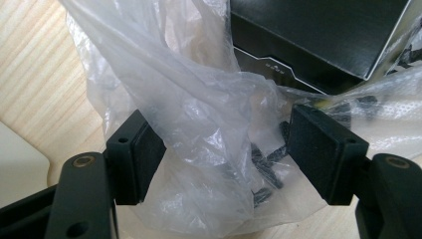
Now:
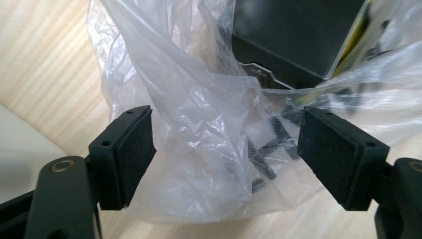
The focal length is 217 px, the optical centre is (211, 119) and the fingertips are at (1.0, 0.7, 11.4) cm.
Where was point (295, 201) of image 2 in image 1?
[304, 212]
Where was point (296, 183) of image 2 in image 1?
[305, 192]
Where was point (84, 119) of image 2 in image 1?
[69, 119]
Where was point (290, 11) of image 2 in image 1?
out of view
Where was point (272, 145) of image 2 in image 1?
[280, 153]
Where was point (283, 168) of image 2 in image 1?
[291, 176]
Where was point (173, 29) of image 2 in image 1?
[165, 23]
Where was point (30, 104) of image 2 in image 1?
[7, 100]
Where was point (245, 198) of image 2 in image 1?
[247, 215]
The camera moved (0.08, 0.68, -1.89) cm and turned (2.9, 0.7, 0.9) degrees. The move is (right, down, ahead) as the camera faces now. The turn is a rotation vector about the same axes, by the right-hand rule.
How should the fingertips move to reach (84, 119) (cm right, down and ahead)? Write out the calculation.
Same point in image 1: (69, 119)
Lens distortion: small
With the camera's turn undone = (69, 119) rotated by (-2.9, -0.7, -0.9) degrees = (65, 132)
Disparity in x = 65 - 84 = -19 px
Pixels from centre = 65 - 211 = -146 px
Depth = (focal length * move right - pixels from centre * move ahead) / disparity = (217 * 0.08 - (-146) * (-1.89)) / (-19) = (17.36 - 275.94) / (-19) = -258.58 / (-19) = 13.6 cm
Right of the camera = (x - centre x) * depth / focal length = (84 - 211) * 13.6 / 217 = -8.0 cm
Down from the camera = (y - centre y) * depth / focal length = (119 - 119) * 13.6 / 217 = 0.0 cm
Offset = (right, down, depth) - fingertips = (-8.0, 0.0, 13.6) - (1.0, 0.7, 11.4) = (-9.0, -0.7, 2.2) cm
Between the fingers? no
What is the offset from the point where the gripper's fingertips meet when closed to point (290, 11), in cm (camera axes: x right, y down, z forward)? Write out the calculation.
Same point in image 1: out of view, so can't triangulate
Estimated depth ~ 9.7 cm
Right of the camera = (x - centre x) * depth / focal length = (290 - 211) * 9.7 / 217 = 3.5 cm
Down from the camera = (y - centre y) * depth / focal length = (11 - 119) * 9.7 / 217 = -4.8 cm
Offset = (right, down, depth) - fingertips = (3.5, -4.8, 9.7) - (1.0, 0.7, 11.4) = (2.5, -5.5, -1.7) cm
Between the fingers? no
